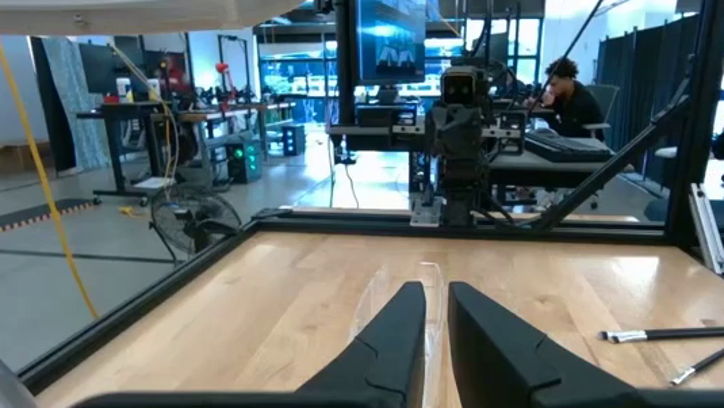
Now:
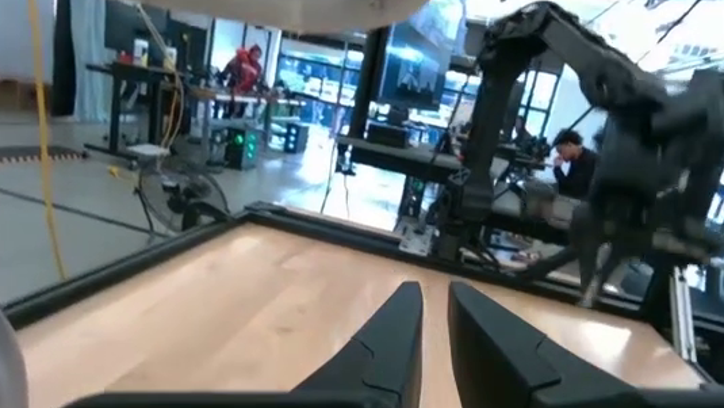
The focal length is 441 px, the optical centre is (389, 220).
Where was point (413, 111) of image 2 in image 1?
[402, 87]
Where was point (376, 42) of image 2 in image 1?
[346, 26]
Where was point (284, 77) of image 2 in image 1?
[269, 83]
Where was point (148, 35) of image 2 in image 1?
[127, 72]
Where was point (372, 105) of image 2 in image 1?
[360, 89]
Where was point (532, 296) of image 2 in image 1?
[552, 244]
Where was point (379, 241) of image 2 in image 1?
[389, 222]
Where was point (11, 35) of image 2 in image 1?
[0, 102]
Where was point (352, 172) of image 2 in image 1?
[352, 161]
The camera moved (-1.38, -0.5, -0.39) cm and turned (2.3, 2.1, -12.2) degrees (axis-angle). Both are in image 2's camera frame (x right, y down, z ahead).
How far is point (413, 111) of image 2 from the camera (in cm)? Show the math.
Same point in image 1: (402, 87)
Lens distortion: small
Without the rotation = (402, 87) rotated by (-2.3, -2.1, 12.2) degrees = (411, 110)
Parallax in x = 411 - 413 = -2 px, too small to triangulate
Estimated depth ≈ 139.7 cm
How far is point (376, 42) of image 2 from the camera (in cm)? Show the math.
Same point in image 1: (346, 26)
Lens distortion: small
Without the rotation = (346, 26) rotated by (-2.3, -2.1, 12.2) degrees = (370, 40)
Parallax in x = 370 - 376 = -6 px, too small to triangulate
Estimated depth ≈ 114.5 cm
